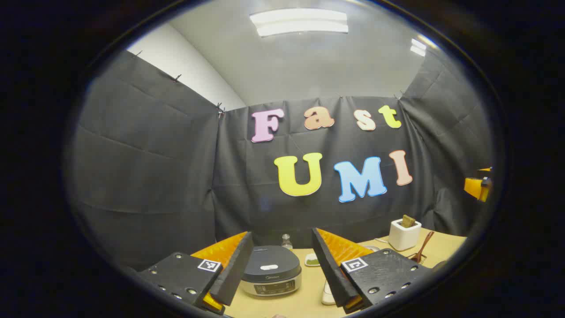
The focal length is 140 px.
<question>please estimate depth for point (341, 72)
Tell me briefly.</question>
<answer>It's 1.95m away.</answer>
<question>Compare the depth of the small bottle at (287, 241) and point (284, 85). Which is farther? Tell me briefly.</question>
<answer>Point (284, 85) is the more distant one.</answer>
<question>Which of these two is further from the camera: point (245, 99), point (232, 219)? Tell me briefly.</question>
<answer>Point (245, 99) is the farther one.</answer>
